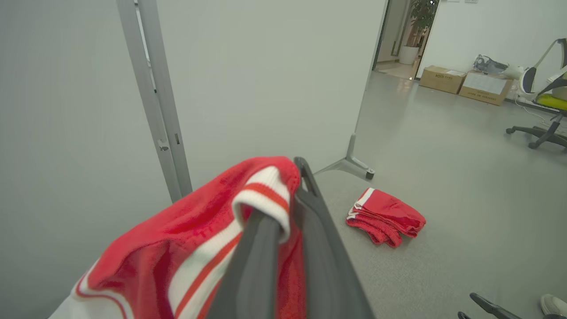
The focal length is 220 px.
How far back from the lens is the spot at (498, 43)? In centimeters, please.
I'd estimate 261.6 cm.
What is the depth value of the spot at (489, 268)? In centimeters, please.
Around 44.9 cm.
in the picture how much farther away the spot at (507, 79) is than the spot at (351, 217)
In centimeters, please.
Estimated 208.9 cm.
The spot at (88, 136): less than 90 cm from camera? Answer yes or no.
yes
What's the z-distance of the spot at (509, 49) from the camera? In centimeters, please.
About 256.1 cm.
